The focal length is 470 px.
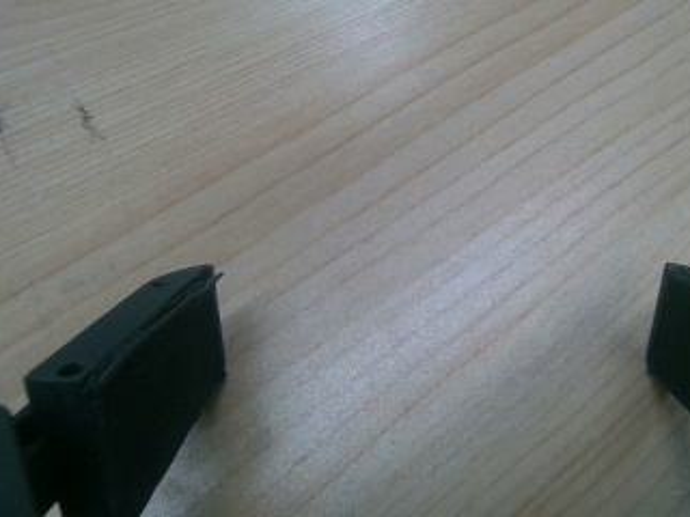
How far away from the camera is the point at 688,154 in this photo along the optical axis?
0.379ft

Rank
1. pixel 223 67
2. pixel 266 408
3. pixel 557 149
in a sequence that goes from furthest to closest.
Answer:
1. pixel 223 67
2. pixel 557 149
3. pixel 266 408

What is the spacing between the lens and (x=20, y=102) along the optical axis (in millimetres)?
142

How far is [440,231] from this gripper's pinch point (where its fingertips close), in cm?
1.5

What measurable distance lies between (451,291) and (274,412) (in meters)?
0.046

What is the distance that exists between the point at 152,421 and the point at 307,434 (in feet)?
0.115

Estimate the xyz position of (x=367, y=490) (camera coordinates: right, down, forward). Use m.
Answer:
(0.004, 0.045, 0.090)

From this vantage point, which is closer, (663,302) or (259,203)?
(663,302)

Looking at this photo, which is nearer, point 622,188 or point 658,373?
point 658,373

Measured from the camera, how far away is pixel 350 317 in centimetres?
10.5

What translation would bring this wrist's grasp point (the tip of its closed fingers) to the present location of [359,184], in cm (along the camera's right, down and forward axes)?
(-1.6, -2.7, 0.8)

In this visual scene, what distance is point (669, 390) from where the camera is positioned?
0.300 ft

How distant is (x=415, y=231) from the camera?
0.113 m

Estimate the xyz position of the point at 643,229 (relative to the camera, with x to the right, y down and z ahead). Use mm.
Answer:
(73, -7, 108)

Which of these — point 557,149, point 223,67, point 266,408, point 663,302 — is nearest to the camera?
point 663,302

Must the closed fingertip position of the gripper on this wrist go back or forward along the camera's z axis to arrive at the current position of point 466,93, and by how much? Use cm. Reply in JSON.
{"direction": "forward", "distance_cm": 1.9}

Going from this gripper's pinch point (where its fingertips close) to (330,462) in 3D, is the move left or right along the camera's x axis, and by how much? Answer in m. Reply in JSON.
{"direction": "left", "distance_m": 0.022}

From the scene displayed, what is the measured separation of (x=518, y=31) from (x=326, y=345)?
11.3 centimetres

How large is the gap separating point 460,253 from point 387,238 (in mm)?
18

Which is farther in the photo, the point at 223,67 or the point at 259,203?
the point at 223,67

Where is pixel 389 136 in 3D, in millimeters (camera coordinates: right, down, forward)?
(12, -33, 126)

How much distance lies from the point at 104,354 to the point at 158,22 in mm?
130

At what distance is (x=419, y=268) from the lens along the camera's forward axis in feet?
0.358

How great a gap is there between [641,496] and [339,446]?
59 millimetres

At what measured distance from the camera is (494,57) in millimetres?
136

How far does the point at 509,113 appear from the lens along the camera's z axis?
0.126m

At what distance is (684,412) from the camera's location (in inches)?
3.53
